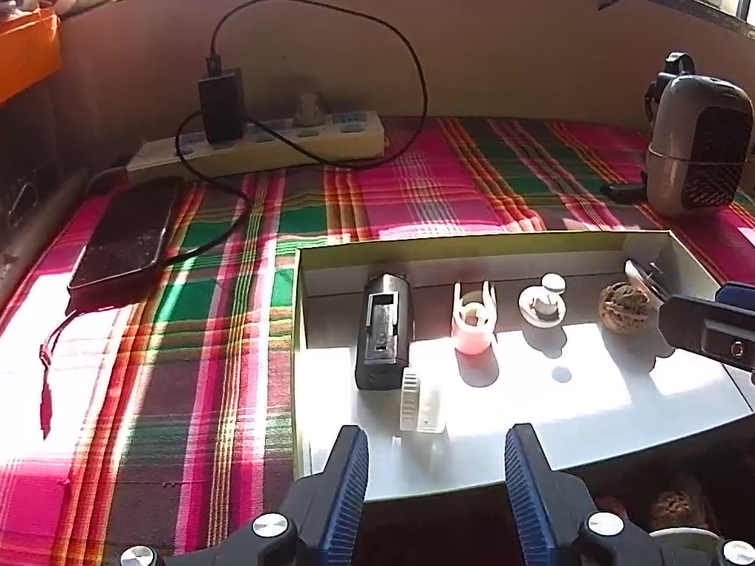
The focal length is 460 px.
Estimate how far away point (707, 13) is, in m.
0.459
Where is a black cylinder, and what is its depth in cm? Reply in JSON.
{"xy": [385, 331], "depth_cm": 21.7}
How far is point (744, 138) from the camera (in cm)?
32.6
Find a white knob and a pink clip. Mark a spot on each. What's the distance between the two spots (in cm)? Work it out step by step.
White knob: at (545, 304), depth: about 24.3 cm
Pink clip: at (474, 318), depth: about 23.8 cm
Offset in the image plane: about 4.0 cm
Depth offset = 24.3 - 23.8 = 0.5 cm
Distance = sqrt(offset in the image plane^2 + depth offset^2) = sqrt(4.0^2 + 0.5^2) = 4.0 cm
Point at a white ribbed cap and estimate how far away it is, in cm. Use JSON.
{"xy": [420, 403], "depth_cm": 18.3}
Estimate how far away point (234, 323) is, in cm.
24.4
